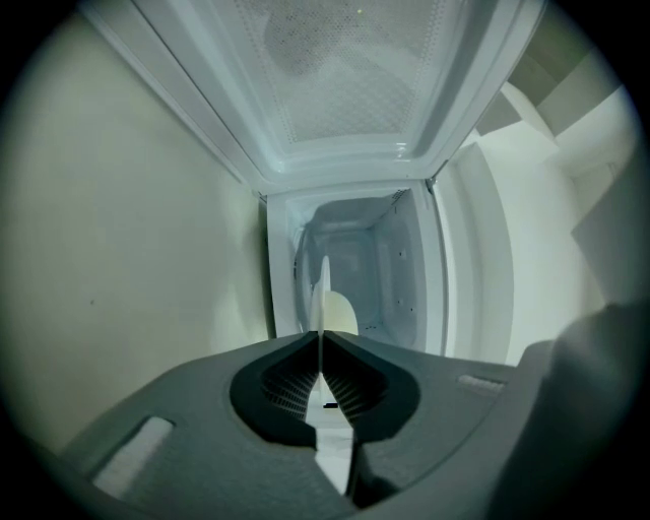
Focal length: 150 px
1. From where the camera is, is the point at (436, 316) the more distant one compared to the point at (221, 135)? True or false?
True
2. closer one? the point at (233, 290) / the point at (249, 282)
The point at (233, 290) sits closer.
3. With the point at (401, 361) as zero, what's the depth of the point at (243, 324)?
9.2 cm more distance.
4. What is the depth value of the point at (272, 226)?
That's 20.2 cm.
5. Measure the straight-line distance from the point at (272, 226) to the point at (249, 282).
About 8.0 cm, straight-line.
6. Calculate the distance from the point at (436, 316) to the point at (243, 324).
Around 24.6 cm.
7. Estimate the distance that separates the point at (221, 135) and the point at (233, 290).
The distance is about 14.5 cm.
